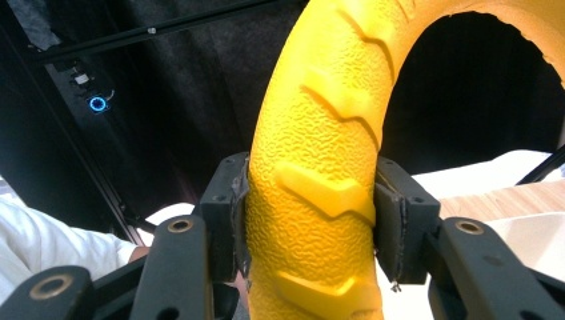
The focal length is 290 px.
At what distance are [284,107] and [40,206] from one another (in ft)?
4.676

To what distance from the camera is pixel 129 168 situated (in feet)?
4.389

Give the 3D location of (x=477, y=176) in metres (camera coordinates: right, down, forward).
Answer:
(0.829, 0.072, 1.219)

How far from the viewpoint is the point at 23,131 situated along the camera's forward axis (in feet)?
3.469

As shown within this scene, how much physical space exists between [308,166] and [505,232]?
11.38 inches

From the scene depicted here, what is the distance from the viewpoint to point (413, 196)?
0.240 ft

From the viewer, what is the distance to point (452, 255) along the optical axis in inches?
2.42

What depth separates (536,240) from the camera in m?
0.271

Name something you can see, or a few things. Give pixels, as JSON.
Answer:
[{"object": "yellow ring", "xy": [319, 134]}]

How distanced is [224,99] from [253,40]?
0.252 m

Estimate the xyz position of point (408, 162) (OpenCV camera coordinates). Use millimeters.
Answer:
(577, 11, 1319)

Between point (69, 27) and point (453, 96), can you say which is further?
point (453, 96)

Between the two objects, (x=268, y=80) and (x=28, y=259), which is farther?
(x=268, y=80)

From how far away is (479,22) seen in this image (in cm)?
103.2

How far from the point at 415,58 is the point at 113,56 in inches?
45.06

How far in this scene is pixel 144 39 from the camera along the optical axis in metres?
1.010

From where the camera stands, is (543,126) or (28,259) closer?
(28,259)

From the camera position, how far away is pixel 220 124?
121.4 cm
